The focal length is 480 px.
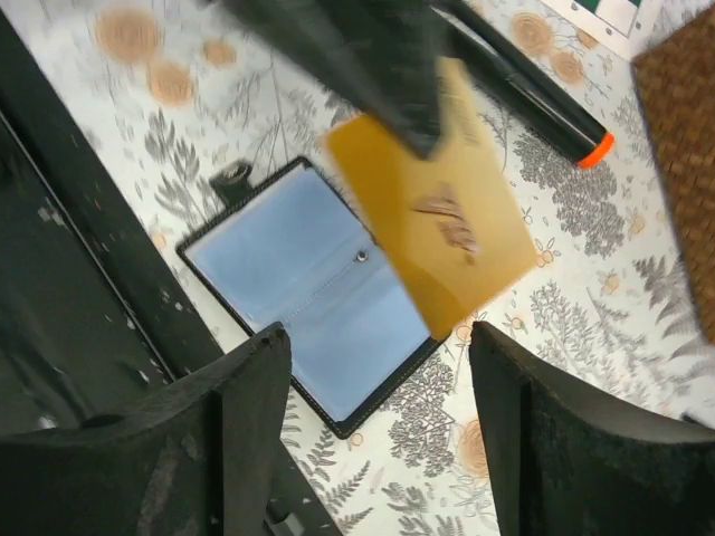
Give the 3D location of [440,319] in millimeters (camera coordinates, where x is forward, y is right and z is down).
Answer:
(176, 31, 19)

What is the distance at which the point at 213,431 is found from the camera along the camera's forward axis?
83 millimetres

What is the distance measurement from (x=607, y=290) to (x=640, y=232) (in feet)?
0.204

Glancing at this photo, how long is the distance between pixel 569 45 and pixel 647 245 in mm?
180

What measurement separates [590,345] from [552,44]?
0.249m

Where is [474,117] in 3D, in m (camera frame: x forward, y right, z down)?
(0.164, 0.040, -0.051)

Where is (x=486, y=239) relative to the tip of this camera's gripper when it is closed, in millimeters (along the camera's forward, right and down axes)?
(26, 40, -30)

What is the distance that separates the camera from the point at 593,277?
1.196 ft

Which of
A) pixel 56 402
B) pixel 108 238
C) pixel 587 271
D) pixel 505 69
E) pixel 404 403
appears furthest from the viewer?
pixel 587 271

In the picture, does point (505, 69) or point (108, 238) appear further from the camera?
point (505, 69)

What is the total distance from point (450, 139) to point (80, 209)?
0.765 ft

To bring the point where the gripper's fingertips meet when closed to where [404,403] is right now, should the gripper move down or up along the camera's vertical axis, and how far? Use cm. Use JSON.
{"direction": "down", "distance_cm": 6.9}

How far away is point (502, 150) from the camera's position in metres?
0.364

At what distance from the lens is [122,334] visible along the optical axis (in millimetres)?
284

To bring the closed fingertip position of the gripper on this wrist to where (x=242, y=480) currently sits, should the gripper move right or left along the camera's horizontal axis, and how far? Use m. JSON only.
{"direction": "left", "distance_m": 0.030}

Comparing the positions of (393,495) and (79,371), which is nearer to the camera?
(79,371)

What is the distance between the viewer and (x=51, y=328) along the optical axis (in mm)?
276

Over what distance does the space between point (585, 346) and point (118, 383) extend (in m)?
0.316

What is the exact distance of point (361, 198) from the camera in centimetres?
15.6

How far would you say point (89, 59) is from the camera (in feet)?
1.006

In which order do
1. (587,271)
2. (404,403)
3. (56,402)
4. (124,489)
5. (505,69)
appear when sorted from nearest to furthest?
1. (124,489)
2. (56,402)
3. (404,403)
4. (505,69)
5. (587,271)

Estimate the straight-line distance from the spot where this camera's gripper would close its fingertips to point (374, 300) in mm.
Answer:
166

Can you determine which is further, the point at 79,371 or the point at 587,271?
the point at 587,271

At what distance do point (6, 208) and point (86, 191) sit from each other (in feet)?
0.135

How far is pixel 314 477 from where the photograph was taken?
29.4cm

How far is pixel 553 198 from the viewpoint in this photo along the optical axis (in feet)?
1.207

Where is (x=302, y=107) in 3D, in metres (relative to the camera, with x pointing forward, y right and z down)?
(0.333, -0.037, -0.109)
